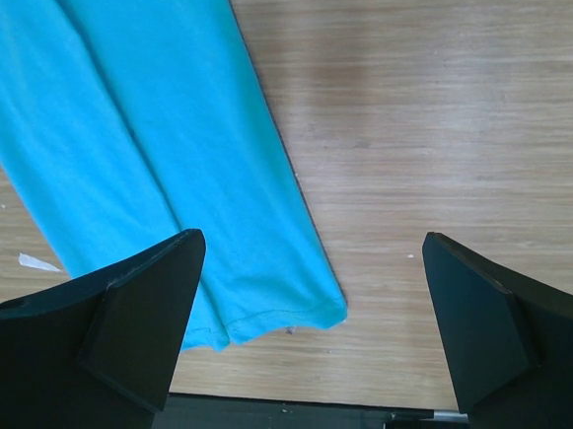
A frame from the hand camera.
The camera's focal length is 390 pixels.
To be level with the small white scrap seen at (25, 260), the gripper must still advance 0.078 m.
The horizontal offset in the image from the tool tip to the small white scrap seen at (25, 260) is 0.242 m to the left.
